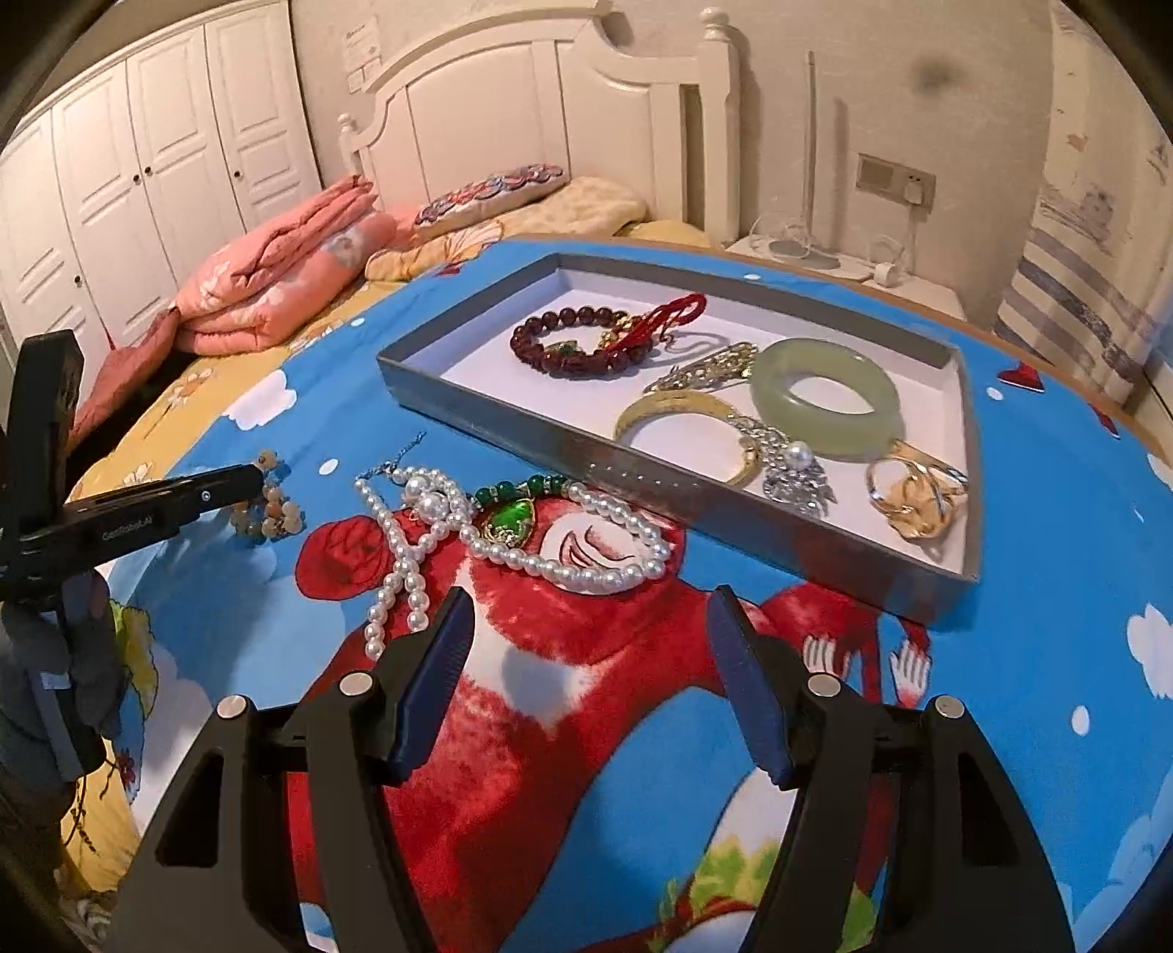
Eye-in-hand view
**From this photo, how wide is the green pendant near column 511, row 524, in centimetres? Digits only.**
1.8

